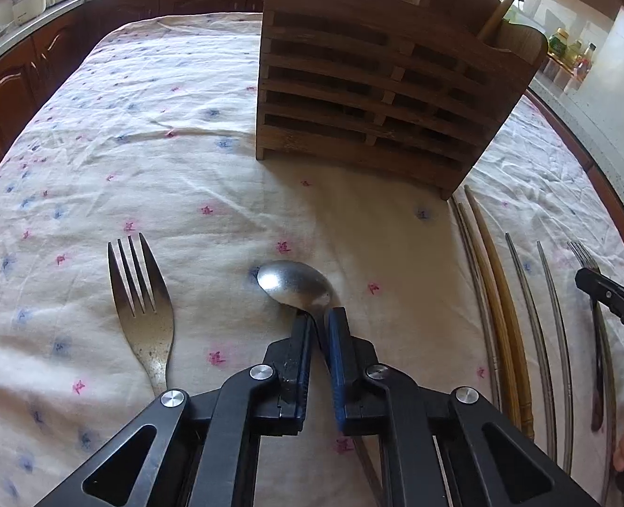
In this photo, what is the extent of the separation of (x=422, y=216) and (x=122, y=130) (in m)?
0.23

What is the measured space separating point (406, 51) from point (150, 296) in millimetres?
168

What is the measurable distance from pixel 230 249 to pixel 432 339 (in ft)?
0.37

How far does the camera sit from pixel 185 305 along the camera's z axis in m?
0.12

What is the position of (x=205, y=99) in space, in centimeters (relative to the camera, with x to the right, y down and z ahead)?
(-8.9, -12.7, 20.5)

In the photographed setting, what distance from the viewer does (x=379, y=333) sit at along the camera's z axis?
132 mm

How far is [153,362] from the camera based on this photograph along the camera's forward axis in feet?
0.34

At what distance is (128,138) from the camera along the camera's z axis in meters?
0.17

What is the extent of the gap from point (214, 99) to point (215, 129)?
4.7 centimetres

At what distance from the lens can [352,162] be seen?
179 millimetres

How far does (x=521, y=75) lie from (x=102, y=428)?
267 mm

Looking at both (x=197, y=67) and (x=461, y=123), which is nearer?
(x=461, y=123)

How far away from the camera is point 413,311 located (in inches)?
5.56

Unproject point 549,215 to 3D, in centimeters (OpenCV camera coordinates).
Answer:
(24.1, -3.7, 22.0)

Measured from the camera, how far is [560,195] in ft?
0.82

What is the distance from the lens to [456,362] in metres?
0.13

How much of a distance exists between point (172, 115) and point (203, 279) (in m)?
0.14

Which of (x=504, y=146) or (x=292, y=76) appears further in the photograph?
(x=504, y=146)

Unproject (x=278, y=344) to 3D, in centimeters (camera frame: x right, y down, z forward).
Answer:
(-1.2, 3.1, 9.6)

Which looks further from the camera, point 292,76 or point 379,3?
point 292,76

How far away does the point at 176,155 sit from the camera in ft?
0.55

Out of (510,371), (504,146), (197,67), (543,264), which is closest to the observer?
(510,371)

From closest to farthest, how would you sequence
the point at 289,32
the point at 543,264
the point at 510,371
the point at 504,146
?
the point at 289,32, the point at 510,371, the point at 543,264, the point at 504,146
